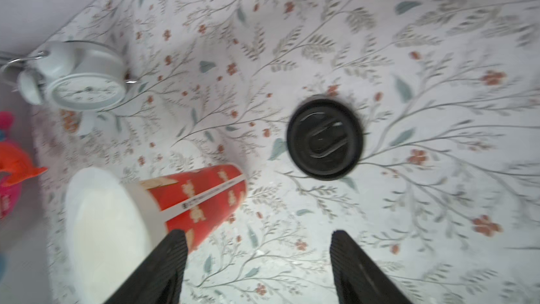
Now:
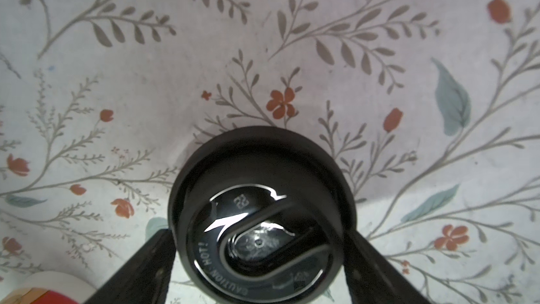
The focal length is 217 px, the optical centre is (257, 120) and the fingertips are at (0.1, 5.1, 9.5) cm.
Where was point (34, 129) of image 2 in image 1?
[244, 100]
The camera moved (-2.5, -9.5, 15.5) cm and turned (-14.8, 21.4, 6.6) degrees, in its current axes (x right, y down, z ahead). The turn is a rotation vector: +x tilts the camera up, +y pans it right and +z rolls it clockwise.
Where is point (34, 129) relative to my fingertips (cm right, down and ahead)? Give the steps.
Match in image 1: (244, 100)
Lens distortion: small
Corrected for the turn = (244, 100) rotated by (14.8, -21.4, -6.6) degrees = (146, 42)
Parallax in x = 146 - 34 = 112 px
Pixels from centre = 146 - 257 = -111 px
Depth = (focal length · move right - pixels from centre · move ahead) / parallax = (217 · (-2.5) - (-111) · 15.5) / 112 = (-542.5 - (-1720.5)) / 112 = 1178 / 112 = 10.5 cm
Right of the camera = (x - centre x) · depth / focal length = (34 - 257) · 10.5 / 217 = -10.8 cm
Down from the camera = (y - centre y) · depth / focal length = (129 - 120) · 10.5 / 217 = 0.4 cm
From the fingertips = (right, down, depth) - fingertips = (-10.8, 0.4, 10.5) - (0.1, 5.1, 9.5) = (-10.9, -4.7, 1.0) cm
If I closed now, would that point be between the fingertips? no
